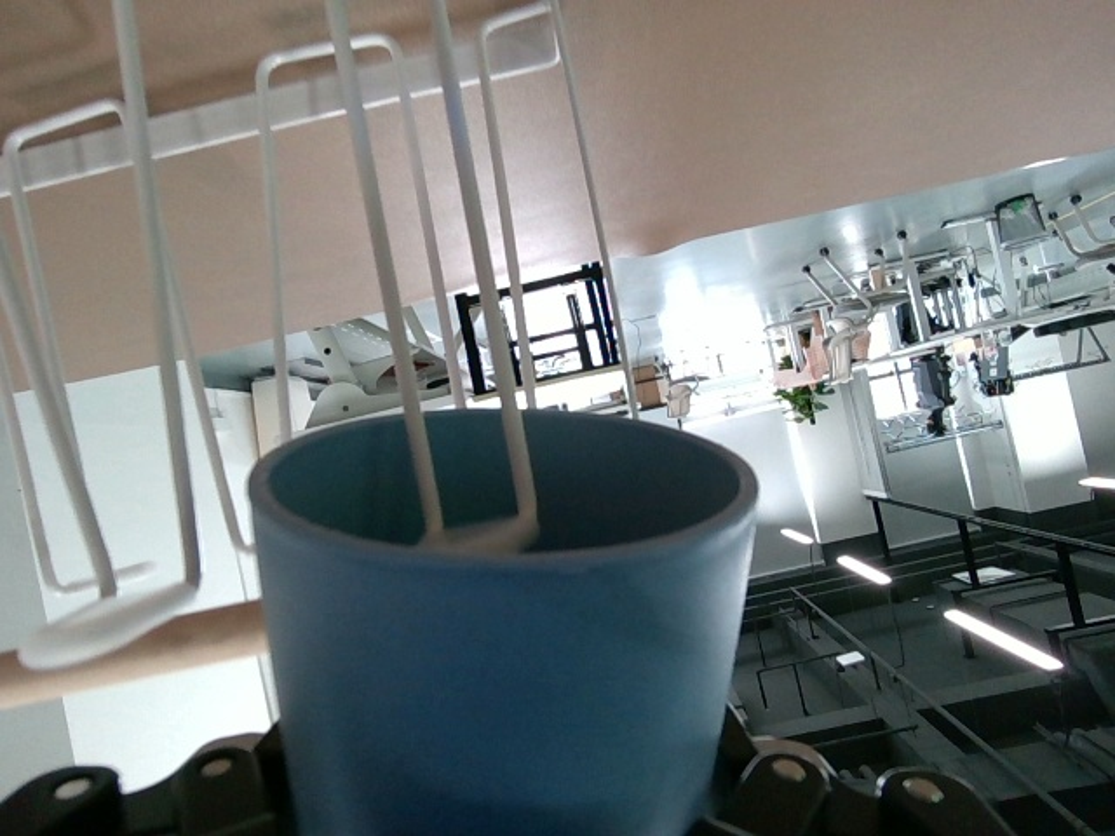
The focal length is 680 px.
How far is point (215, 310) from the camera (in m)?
0.451
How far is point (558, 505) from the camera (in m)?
0.136
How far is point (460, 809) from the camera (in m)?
0.078
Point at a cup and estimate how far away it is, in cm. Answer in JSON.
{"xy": [535, 692], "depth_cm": 7.4}
